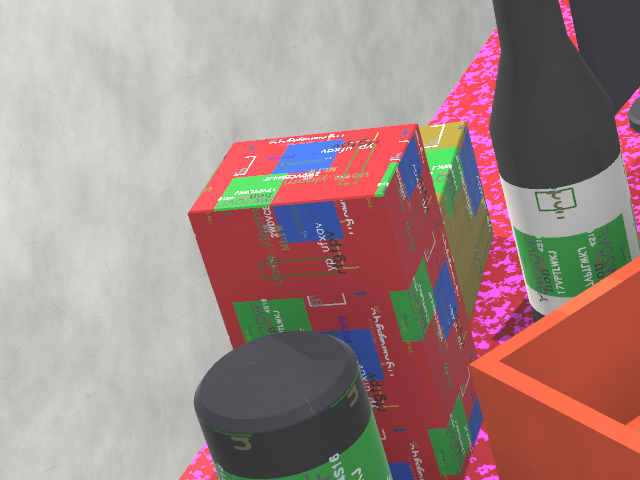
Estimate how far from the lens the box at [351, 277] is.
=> I'd say 81.2 cm.
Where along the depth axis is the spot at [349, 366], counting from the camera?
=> I'd estimate 77.1 cm.
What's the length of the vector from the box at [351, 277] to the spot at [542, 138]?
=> The distance is about 11.3 cm.
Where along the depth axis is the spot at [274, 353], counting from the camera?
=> Its depth is about 79.3 cm.
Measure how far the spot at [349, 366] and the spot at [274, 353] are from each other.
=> They're about 4.0 cm apart.
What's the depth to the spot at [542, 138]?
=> That's 83.7 cm.
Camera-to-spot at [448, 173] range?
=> Estimated at 97.3 cm.
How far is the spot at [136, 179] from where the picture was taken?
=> 129.9 cm from the camera.
